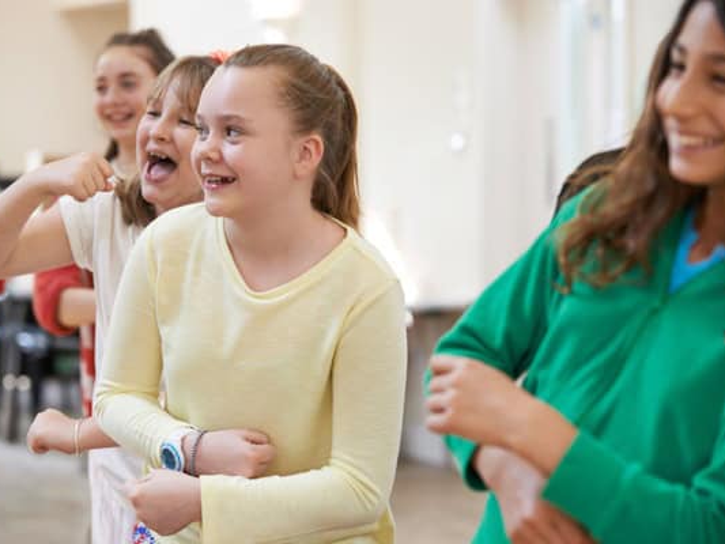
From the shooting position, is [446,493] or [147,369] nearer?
[147,369]

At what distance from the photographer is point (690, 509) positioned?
1.22m

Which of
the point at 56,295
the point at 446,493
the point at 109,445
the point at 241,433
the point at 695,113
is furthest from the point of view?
the point at 446,493

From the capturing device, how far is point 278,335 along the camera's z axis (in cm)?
165

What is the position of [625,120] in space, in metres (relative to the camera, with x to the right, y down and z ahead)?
(1.09, -0.63, 5.05)

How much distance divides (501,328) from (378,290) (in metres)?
0.31

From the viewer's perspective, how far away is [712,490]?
1224 mm

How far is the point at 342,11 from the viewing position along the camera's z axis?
6.98 m

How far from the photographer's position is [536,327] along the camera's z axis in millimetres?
1417

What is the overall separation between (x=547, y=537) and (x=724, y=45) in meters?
0.54

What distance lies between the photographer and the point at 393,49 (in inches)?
264

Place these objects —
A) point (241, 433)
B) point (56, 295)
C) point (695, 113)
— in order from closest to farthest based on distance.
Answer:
1. point (695, 113)
2. point (241, 433)
3. point (56, 295)

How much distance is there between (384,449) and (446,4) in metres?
5.01

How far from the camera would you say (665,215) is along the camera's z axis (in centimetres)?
133

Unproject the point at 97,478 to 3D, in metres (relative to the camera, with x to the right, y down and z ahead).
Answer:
(-0.50, 0.39, 2.28)

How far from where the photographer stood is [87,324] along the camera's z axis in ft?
8.76

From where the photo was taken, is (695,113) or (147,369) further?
(147,369)

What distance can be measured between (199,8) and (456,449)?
696 centimetres

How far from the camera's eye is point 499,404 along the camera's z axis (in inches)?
50.4

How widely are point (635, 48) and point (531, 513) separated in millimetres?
3879

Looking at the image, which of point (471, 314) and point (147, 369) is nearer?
point (471, 314)

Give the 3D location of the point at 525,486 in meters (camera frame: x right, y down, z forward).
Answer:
(0.17, 0.23, 1.30)

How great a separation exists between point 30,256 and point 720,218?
1303mm
